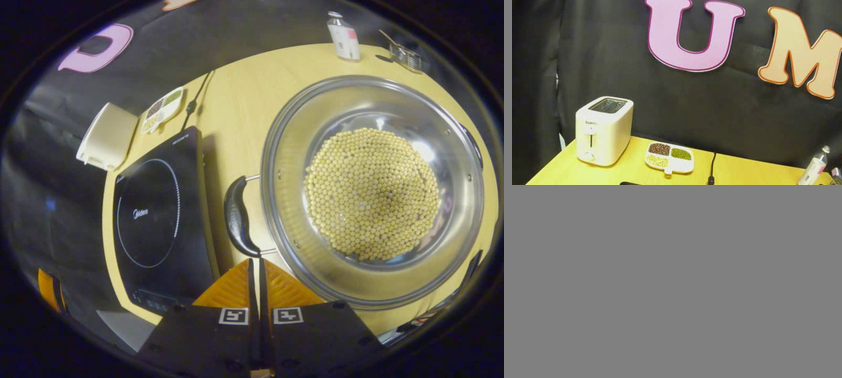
[request] Give the depth of point x=539, y=64 relative to the camera. Measure in meters.
[reply] 0.639
[request] Need depth of the white toaster at x=604, y=129 from the camera. Measure in meters.
[reply] 0.474
[request] Compared with point x=553, y=173, is point x=697, y=48 closer to the camera?
[reply] no
